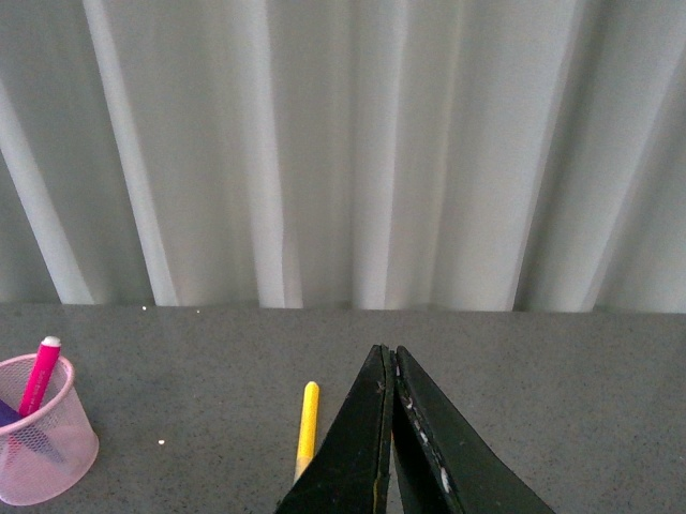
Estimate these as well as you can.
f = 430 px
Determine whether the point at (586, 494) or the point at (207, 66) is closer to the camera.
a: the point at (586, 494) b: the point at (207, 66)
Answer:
a
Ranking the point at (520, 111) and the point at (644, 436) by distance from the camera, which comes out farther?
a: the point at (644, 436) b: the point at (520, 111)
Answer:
b
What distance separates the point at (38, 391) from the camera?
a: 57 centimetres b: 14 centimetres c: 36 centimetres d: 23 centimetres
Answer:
c
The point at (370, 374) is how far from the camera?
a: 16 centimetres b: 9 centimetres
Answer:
b
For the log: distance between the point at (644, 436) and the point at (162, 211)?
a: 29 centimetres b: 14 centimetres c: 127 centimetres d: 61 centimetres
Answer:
d
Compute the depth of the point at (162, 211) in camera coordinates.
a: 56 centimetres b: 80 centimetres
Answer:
a
